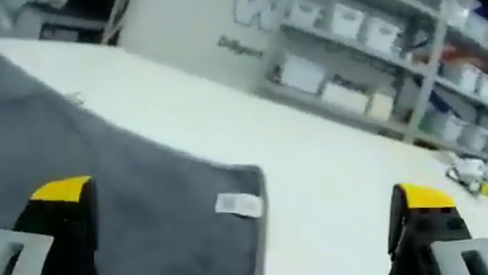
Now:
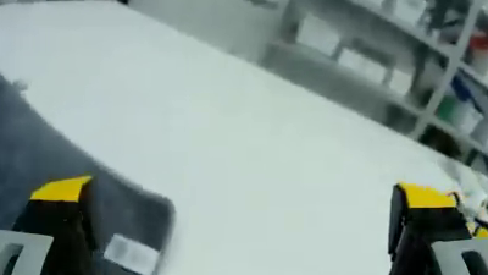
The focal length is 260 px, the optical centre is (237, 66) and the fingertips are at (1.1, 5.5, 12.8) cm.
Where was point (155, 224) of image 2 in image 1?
[251, 180]
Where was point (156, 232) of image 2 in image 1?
[256, 185]
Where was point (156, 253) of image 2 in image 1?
[261, 200]
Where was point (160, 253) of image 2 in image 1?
[263, 200]
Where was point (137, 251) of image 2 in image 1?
[245, 199]
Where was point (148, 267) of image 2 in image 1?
[258, 210]
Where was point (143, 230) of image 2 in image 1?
[242, 187]
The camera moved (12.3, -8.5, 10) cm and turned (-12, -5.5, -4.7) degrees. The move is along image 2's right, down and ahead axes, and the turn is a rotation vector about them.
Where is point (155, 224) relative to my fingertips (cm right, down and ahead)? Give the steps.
Same point in image 1: (251, 180)
Lens distortion: too large to triangulate
Estimated depth ≈ 22.8 cm
Right of the camera ≈ -8.6 cm
Down from the camera ≈ 16.6 cm
From the fingertips = (right, down, depth) - fingertips = (-8.6, 16.6, 22.8) - (1.1, 5.5, 12.8) = (-9.7, 11.1, 10.0) cm
Would the fingertips close on that exact spot? no
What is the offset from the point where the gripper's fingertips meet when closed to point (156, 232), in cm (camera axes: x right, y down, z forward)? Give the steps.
Same point in image 1: (256, 185)
Lens distortion: too large to triangulate
Estimated depth ≈ 21.7 cm
Right of the camera ≈ -8.2 cm
Down from the camera ≈ 17.0 cm
From the fingertips = (right, down, depth) - fingertips = (-8.2, 17.0, 21.7) - (1.1, 5.5, 12.8) = (-9.3, 11.5, 8.9) cm
Would the fingertips close on that exact spot? no
